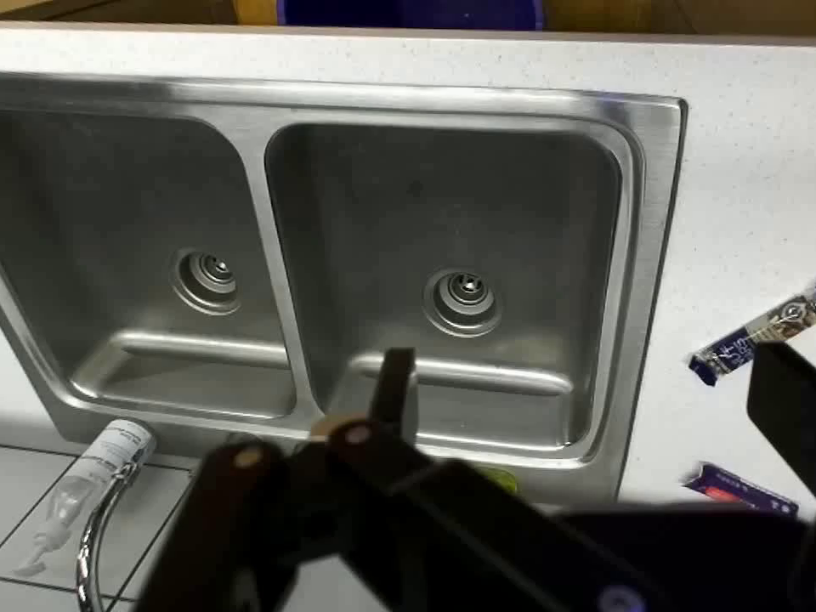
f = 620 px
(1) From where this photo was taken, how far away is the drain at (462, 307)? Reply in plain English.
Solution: Its depth is about 86.6 centimeters.
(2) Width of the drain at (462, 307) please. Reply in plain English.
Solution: Around 10.5 centimeters, I'd say.
